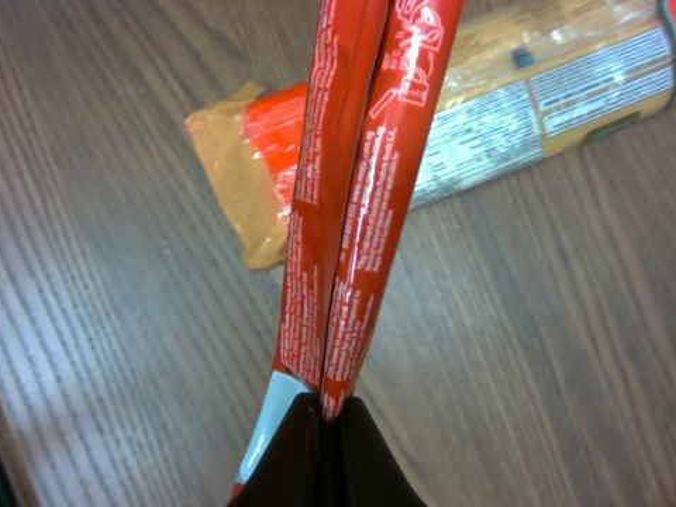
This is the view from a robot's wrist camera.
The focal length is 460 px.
### does the camera sit more than 15 cm from the spot at pixel (2, 33)
Yes

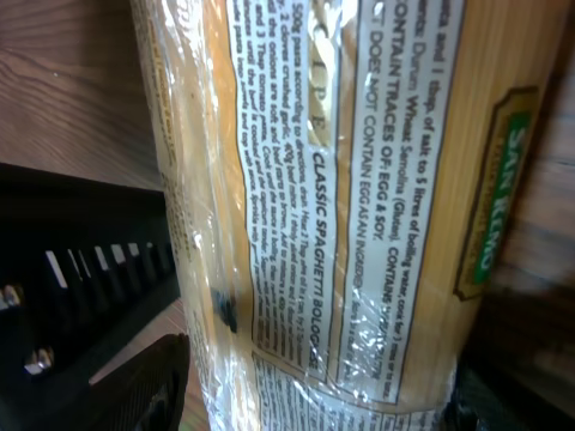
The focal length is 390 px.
### does the camera sit more than 20 cm from the spot at pixel (508, 246)
No

